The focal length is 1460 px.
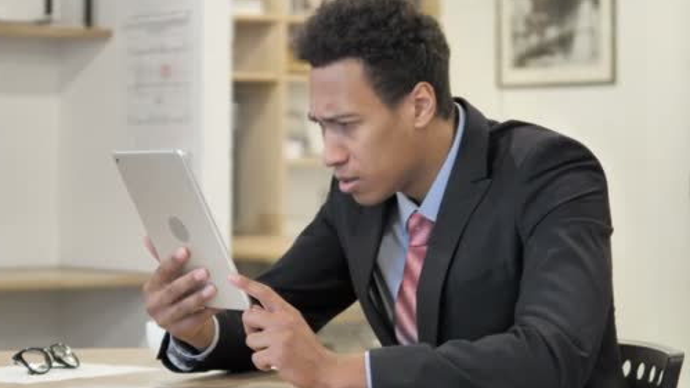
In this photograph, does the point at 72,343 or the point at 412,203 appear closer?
the point at 412,203

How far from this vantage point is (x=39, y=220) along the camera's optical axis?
507cm

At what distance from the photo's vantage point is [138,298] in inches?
186

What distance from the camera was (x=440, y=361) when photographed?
6.45ft

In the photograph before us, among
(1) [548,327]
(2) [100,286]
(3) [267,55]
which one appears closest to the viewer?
(1) [548,327]

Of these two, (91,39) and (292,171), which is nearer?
(91,39)

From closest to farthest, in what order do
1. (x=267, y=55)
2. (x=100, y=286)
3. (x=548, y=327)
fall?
(x=548, y=327) → (x=100, y=286) → (x=267, y=55)

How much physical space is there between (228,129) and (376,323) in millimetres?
2203

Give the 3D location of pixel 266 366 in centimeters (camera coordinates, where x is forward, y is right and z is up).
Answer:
(199, -11, -24)

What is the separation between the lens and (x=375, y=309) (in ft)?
7.95

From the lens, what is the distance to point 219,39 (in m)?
4.52

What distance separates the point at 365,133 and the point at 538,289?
37 centimetres

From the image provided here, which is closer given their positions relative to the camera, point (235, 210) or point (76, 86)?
point (76, 86)

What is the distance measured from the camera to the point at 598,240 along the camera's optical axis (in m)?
2.16

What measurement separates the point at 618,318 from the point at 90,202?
1804 millimetres

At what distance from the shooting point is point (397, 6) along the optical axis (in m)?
2.29

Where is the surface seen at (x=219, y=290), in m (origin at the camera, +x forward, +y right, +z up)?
(2.08, -0.18, -0.14)

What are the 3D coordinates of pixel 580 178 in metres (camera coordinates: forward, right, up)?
(2.22, 0.36, 0.02)

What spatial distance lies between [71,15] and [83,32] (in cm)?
25

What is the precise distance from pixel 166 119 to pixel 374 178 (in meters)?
2.45

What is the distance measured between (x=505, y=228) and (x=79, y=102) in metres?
3.01

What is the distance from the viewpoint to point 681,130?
460 cm

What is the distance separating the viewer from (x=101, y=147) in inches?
193
